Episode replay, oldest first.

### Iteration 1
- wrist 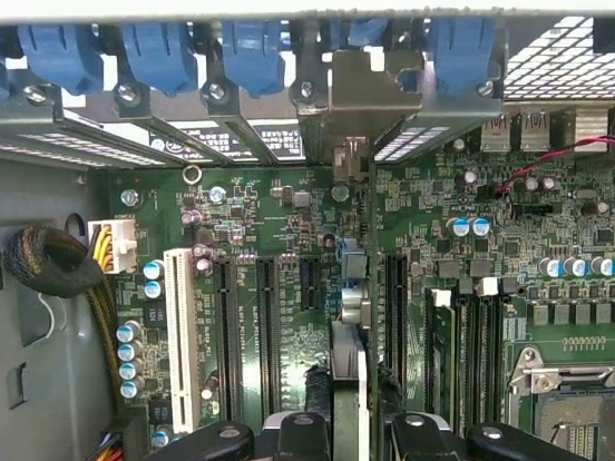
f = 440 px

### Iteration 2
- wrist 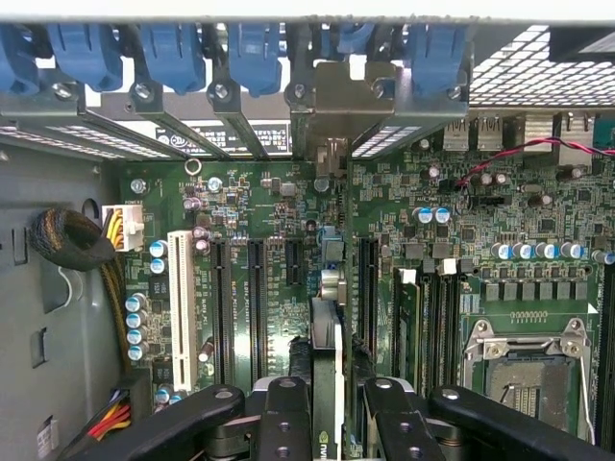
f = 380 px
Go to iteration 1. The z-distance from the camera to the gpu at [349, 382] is 133 millimeters.

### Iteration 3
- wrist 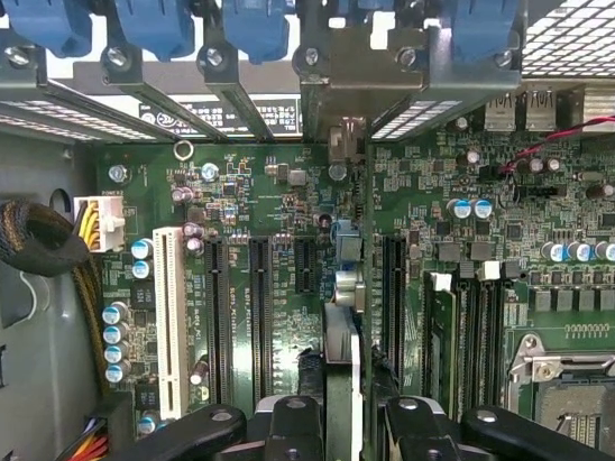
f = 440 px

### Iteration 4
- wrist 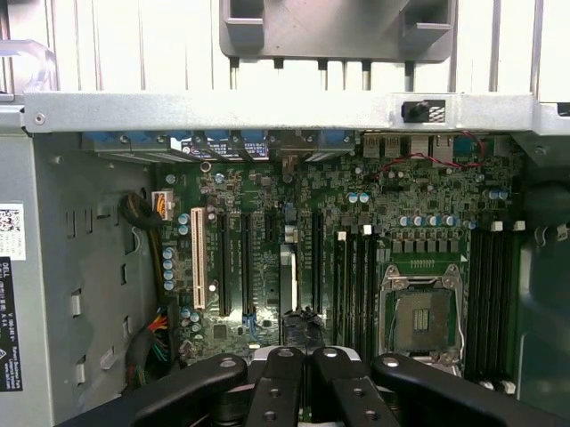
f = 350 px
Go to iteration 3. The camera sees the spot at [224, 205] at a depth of 204 millimeters.
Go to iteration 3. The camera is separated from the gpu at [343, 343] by 137 millimeters.
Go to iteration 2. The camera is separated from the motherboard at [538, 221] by 214 millimeters.
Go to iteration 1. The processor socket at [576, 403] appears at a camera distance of 210 millimeters.
